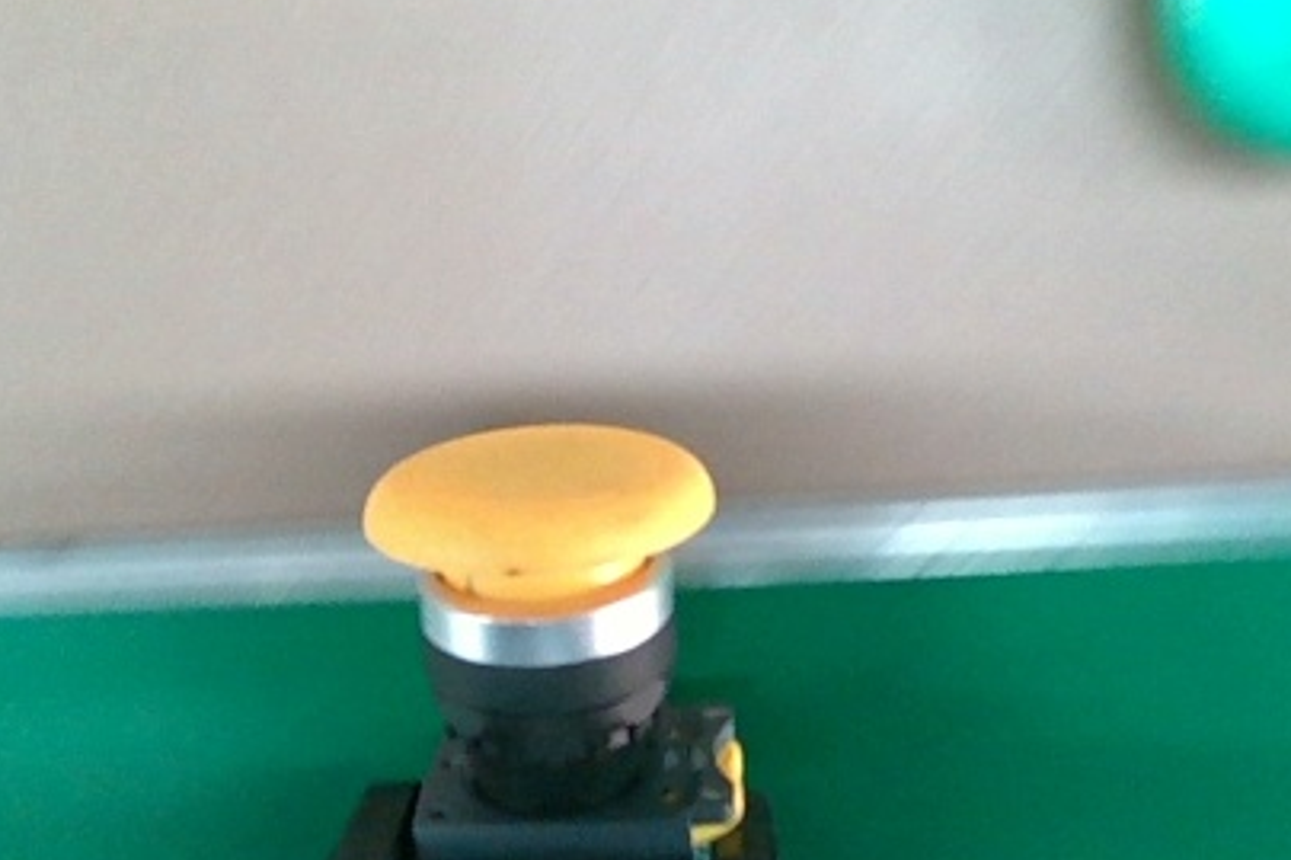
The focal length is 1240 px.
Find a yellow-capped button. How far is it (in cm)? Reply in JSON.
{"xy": [535, 519], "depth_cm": 14.2}
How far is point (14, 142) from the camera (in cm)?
24.5
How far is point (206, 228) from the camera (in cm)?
24.6
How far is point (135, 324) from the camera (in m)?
0.249
